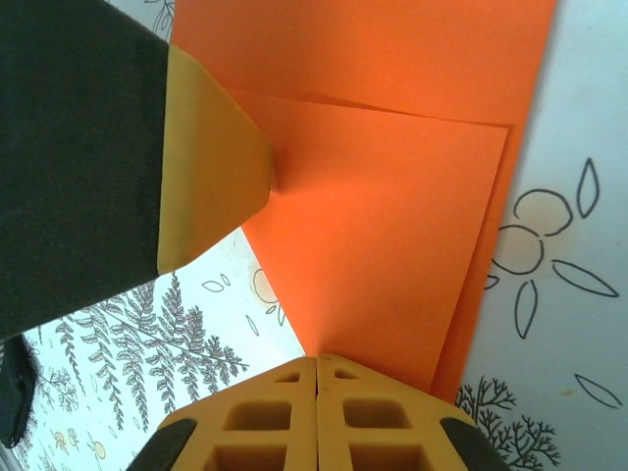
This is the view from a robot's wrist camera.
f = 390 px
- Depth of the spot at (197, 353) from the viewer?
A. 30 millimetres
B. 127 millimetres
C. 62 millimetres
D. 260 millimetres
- B.
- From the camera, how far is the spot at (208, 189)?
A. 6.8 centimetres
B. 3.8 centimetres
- A.
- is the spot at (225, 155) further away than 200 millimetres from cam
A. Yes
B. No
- B.
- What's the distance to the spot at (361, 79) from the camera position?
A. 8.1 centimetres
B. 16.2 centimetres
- A.
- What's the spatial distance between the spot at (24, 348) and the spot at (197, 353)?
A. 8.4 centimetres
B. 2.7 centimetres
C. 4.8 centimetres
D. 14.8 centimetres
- D.
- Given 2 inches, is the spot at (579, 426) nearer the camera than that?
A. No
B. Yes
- A.
